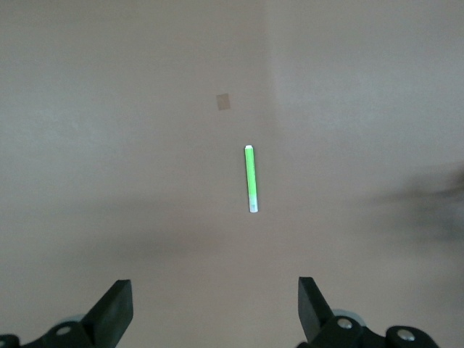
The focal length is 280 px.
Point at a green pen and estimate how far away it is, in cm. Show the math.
Location: (249, 148)
Edges: (248, 145), (254, 211)
Size in pixels = √((254 - 248)² + (211 - 145)²) = 66 px
Actual size ≈ 13.3 cm
Depth = focal length · actual size / size in pixels = 280 · 13.3 / 66 = 56.4 cm
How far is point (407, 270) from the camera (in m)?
0.579
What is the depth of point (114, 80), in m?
0.540
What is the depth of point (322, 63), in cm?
53.4
